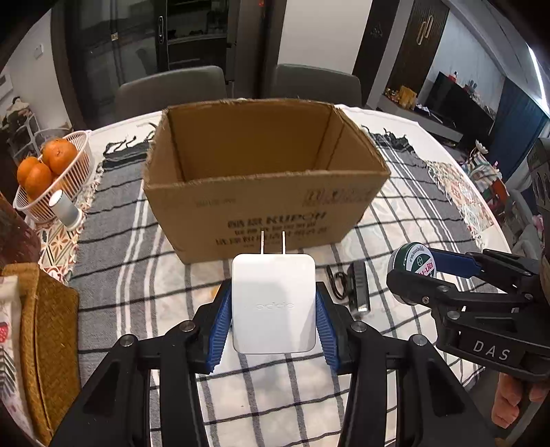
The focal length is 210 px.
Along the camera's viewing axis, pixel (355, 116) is 58.6 centimeters out.
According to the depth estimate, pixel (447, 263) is 13.0 centimeters from the camera.
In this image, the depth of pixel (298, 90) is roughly 60.0 centimeters.
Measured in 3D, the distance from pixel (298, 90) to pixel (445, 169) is 58.0 centimeters.
